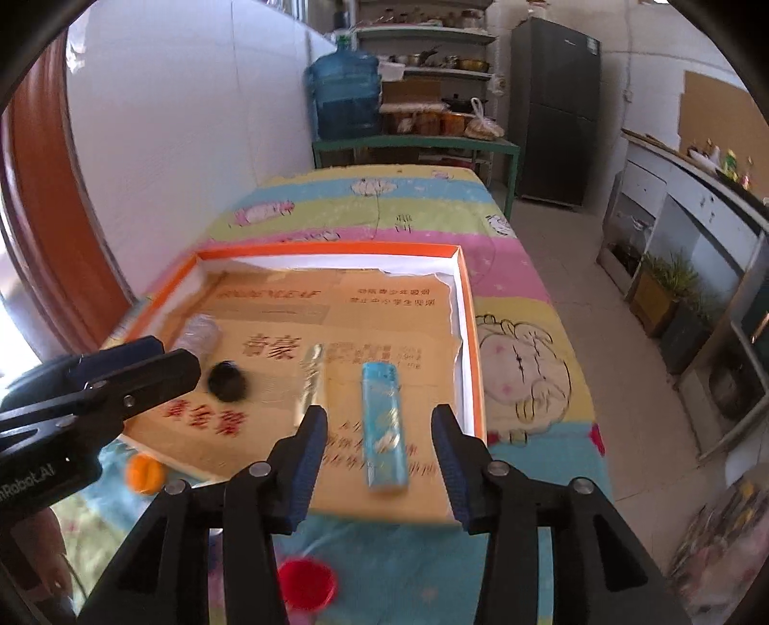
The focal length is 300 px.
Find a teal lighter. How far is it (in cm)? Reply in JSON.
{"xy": [383, 424], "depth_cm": 16.3}
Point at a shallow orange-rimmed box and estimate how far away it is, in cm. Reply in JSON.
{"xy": [404, 259], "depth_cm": 27.5}
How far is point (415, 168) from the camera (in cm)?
59.9
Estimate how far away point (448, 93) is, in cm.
163.0
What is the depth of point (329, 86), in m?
0.821
